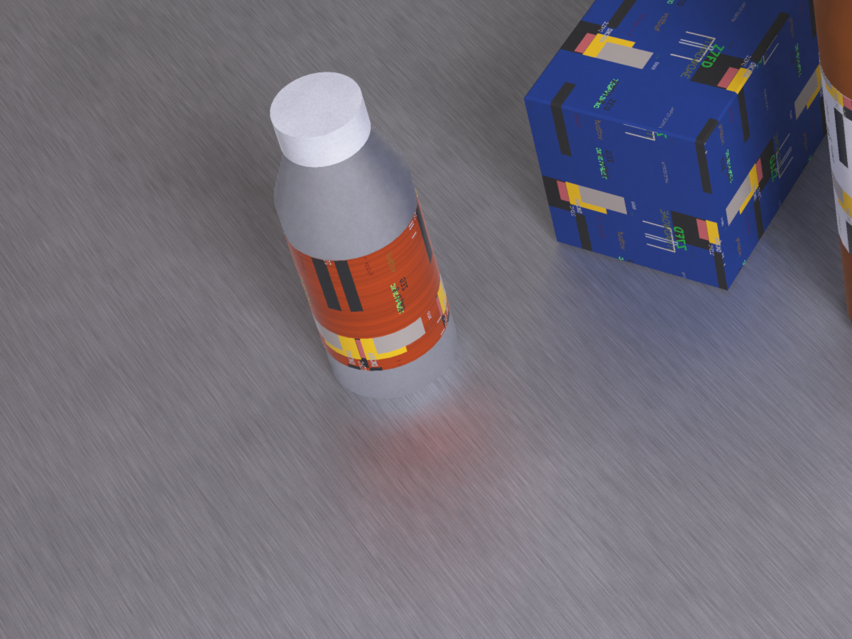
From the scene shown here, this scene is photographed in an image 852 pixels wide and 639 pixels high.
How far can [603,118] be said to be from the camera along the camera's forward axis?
80.9cm

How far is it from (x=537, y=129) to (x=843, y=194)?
11.5 cm

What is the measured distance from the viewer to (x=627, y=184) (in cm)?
82.9

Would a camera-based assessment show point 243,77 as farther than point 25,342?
Yes

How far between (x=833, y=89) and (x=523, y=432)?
6.46 inches

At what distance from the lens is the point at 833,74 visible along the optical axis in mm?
732

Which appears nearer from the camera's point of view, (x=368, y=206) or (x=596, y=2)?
(x=368, y=206)

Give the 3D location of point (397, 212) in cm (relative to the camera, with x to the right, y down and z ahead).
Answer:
(-0.9, -3.5, 78.8)

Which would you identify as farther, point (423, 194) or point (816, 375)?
point (423, 194)

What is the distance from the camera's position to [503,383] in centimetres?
83.7

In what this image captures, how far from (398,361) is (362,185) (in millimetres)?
77

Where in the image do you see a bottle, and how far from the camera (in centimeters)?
[359,241], 78.6 centimeters

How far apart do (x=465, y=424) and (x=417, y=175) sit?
12.5cm

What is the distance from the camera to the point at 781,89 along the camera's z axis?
2.743ft

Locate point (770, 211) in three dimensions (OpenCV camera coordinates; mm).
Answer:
(121, -38, 858)

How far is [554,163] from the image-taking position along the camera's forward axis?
84.2 cm

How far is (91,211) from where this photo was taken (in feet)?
3.073

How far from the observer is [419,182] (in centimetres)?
91.1
